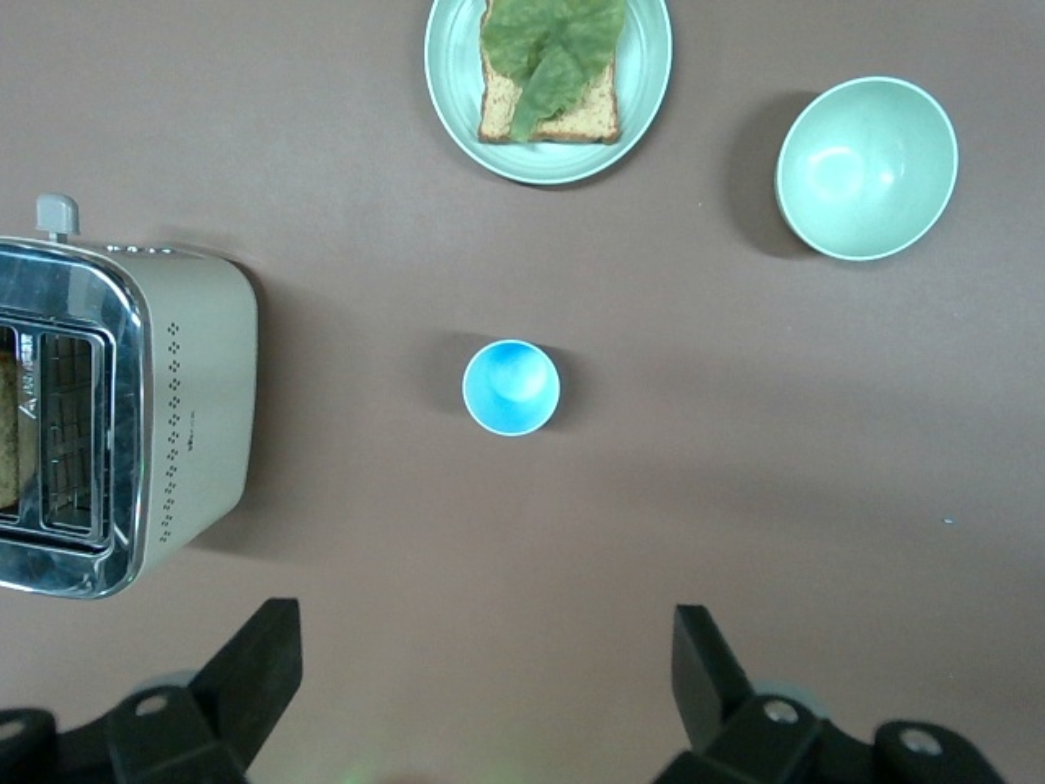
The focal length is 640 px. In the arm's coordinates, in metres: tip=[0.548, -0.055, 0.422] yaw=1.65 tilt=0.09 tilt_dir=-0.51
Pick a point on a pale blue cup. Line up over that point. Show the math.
Pale blue cup: pixel (510, 387)
Spot straight below the gripper: (539, 393)
Error right in the image ≈ -0.028 m
Error up in the image ≈ 0.004 m
Image right, in the arm's axes = (cos(yaw), sin(yaw)) = (cos(1.65), sin(1.65)) = (-0.079, 0.997)
Image up, in the arm's axes = (-sin(yaw), cos(yaw)) = (-0.997, -0.079)
Move = error right * image right + error up * image up = -0.028 * (-0.079, 0.997) + 0.004 * (-0.997, -0.079) = (-0.002, -0.028) m
New position = tip + move = (0.548, -0.055) + (-0.002, -0.028) = (0.546, -0.083) m
Distance to move = sqrt((-0.002)^2 + (-0.028)^2) = 0.028 m
Lined up before the move (within 0.02 m)? 0.028 >= 0.02, so no
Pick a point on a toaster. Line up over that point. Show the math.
Toaster: pixel (128, 342)
Spot straight below the gripper: (539, 393)
Error right in the image ≈ -0.263 m
Error up in the image ≈ 0.062 m
Image right, in the arm's axes = (cos(yaw), sin(yaw)) = (cos(1.65), sin(1.65)) = (-0.079, 0.997)
Image up, in the arm's axes = (-sin(yaw), cos(yaw)) = (-0.997, -0.079)
Move = error right * image right + error up * image up = -0.263 * (-0.079, 0.997) + 0.062 * (-0.997, -0.079) = (-0.041, -0.267) m
New position = tip + move = (0.548, -0.055) + (-0.041, -0.267) = (0.507, -0.322) m
Distance to move = sqrt((-0.041)^2 + (-0.267)^2) = 0.270 m
Lined up before the move (within 0.02 m)? 0.270 >= 0.02, so no
